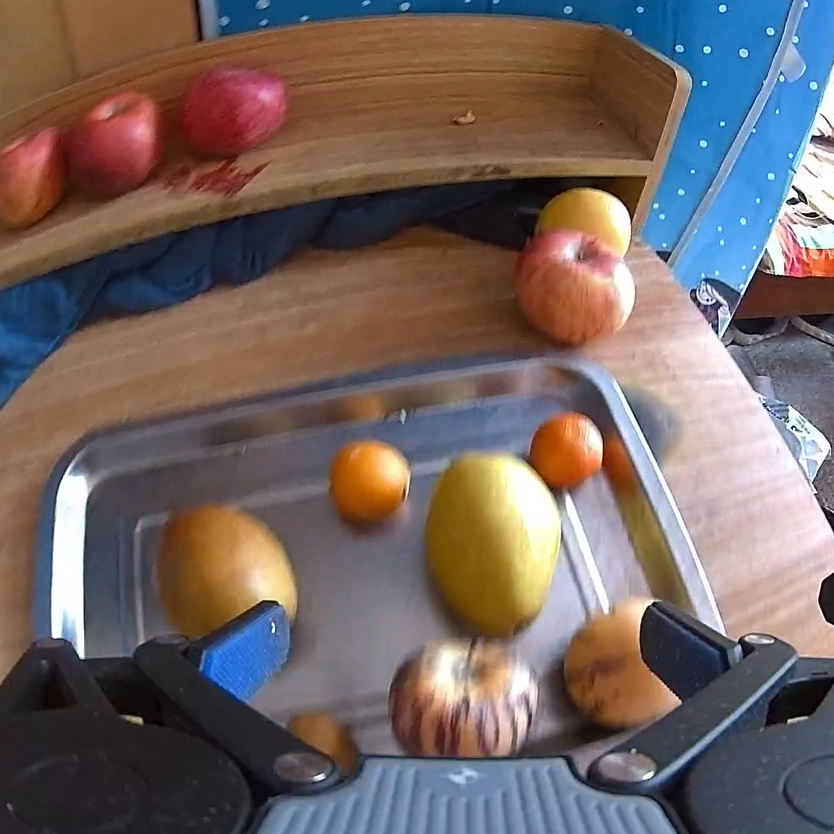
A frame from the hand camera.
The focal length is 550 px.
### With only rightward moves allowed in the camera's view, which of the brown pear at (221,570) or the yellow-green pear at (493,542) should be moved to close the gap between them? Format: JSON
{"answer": "the brown pear"}

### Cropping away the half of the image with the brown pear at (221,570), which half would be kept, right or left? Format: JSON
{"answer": "right"}

